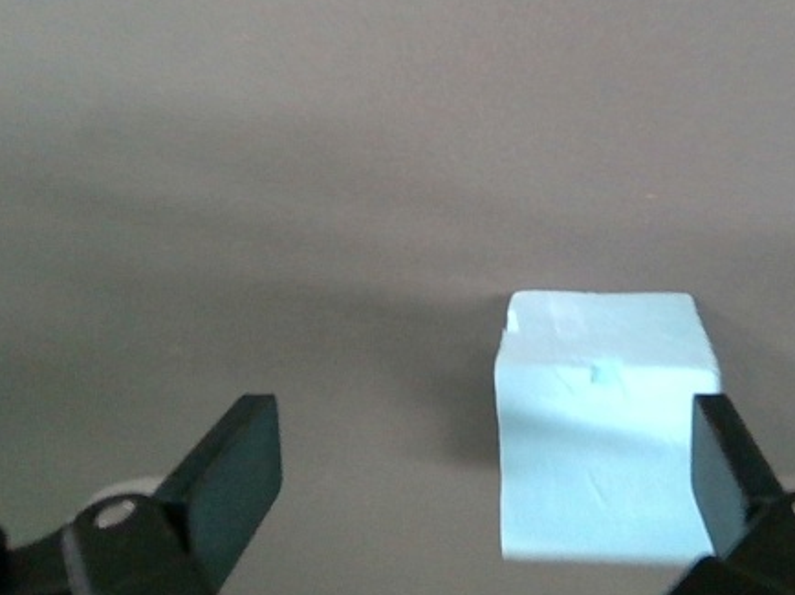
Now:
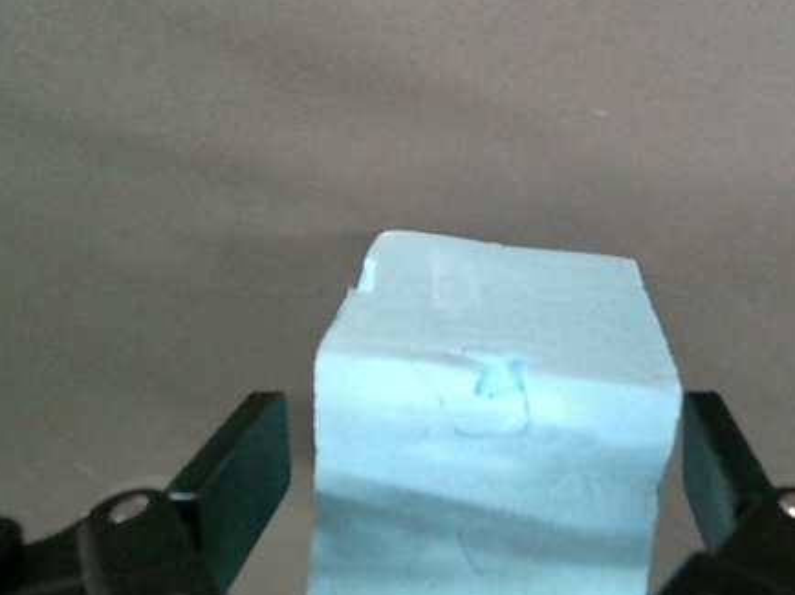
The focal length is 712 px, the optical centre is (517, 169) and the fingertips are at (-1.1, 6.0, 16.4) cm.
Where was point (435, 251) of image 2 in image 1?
[552, 302]
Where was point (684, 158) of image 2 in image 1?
[717, 221]
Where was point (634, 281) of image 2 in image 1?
[689, 307]
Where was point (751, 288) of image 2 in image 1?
[784, 308]
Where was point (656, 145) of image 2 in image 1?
[696, 214]
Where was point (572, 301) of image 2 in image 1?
[646, 323]
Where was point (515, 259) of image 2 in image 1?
[606, 301]
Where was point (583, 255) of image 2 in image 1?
[652, 294]
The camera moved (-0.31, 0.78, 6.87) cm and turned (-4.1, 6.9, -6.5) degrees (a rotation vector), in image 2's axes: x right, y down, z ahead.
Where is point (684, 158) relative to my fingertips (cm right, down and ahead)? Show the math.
In image 1: (717, 221)
Lens distortion: small
Without the rotation = (717, 221) rotated by (4.1, -6.9, 6.5) degrees = (623, 186)
Parallax in x = 623 - 684 = -61 px
Pixels from centre = 623 - 517 = 106 px
Depth = (focal length * move right - pixels from centre * move ahead) / parallax = (712 * (-0.31) - 106 * 6.87) / (-61) = (-220.72 - 728.22) / (-61) = -948.94 / (-61) = 15.6 cm
Right of the camera = (x - centre x) * depth / focal length = (684 - 517) * 15.6 / 712 = 3.7 cm
Down from the camera = (y - centre y) * depth / focal length = (158 - 169) * 15.6 / 712 = -0.2 cm
From the fingertips = (right, down, depth) - fingertips = (3.7, -0.2, 15.6) - (-1.1, 6.0, 16.4) = (4.8, -6.2, -0.8) cm
Between the fingers? no
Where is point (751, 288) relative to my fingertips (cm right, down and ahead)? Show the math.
In image 1: (784, 308)
Lens distortion: small
Without the rotation = (784, 308) rotated by (4.1, -6.9, 6.5) degrees = (674, 275)
Parallax in x = 674 - 751 = -77 px
Pixels from centre = 674 - 517 = 157 px
Depth = (focal length * move right - pixels from centre * move ahead) / parallax = (712 * (-0.31) - 157 * 6.87) / (-77) = (-220.72 - 1078.59) / (-77) = -1299.31 / (-77) = 16.9 cm
Right of the camera = (x - centre x) * depth / focal length = (751 - 517) * 16.9 / 712 = 5.6 cm
Down from the camera = (y - centre y) * depth / focal length = (288 - 169) * 16.9 / 712 = 2.8 cm
From the fingertips = (right, down, depth) - fingertips = (5.6, 2.8, 16.9) - (-1.1, 6.0, 16.4) = (6.7, -3.2, 0.5) cm
Between the fingers? no
